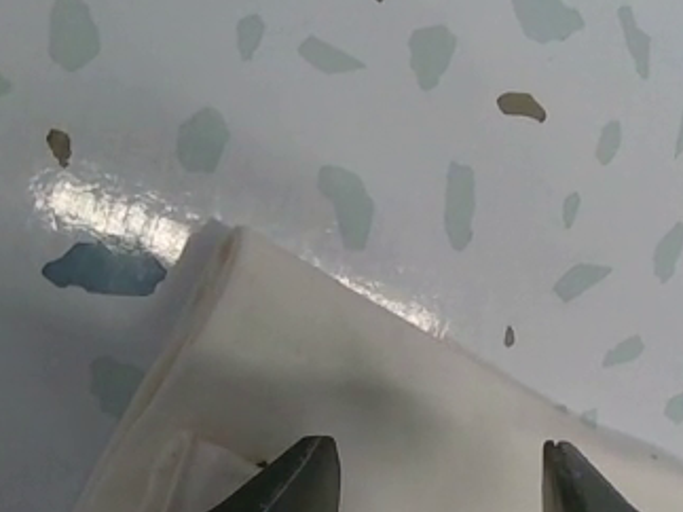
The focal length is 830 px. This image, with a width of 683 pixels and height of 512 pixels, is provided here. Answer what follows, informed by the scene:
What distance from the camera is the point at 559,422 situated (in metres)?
0.200

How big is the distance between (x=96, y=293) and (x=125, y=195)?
1.8 centimetres

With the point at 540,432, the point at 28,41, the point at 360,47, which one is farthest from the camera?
the point at 540,432

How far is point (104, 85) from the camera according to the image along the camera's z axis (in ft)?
0.498

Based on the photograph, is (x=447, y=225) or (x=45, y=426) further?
(x=447, y=225)

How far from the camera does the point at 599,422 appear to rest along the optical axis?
207mm

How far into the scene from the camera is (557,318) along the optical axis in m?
0.198

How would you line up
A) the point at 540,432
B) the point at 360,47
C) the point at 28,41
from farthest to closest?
the point at 540,432, the point at 360,47, the point at 28,41

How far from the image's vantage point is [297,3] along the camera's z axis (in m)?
0.165

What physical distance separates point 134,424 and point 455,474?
76 mm

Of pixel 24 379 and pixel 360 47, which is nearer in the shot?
pixel 24 379

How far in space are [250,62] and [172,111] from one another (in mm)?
18

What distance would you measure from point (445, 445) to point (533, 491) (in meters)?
0.033

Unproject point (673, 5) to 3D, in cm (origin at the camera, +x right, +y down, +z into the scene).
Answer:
(8.5, -6.5, 20.6)

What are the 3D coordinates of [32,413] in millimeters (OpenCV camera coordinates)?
(-52, 27, 150)

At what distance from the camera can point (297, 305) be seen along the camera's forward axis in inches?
6.61

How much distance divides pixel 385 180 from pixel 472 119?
0.026 metres

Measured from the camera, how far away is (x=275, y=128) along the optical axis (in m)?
0.165

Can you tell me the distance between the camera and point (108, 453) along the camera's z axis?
0.510 ft

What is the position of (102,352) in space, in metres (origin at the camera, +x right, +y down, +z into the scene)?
(-0.042, 0.017, 0.155)

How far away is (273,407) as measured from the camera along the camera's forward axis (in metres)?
0.169

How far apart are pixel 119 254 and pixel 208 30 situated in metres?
0.043
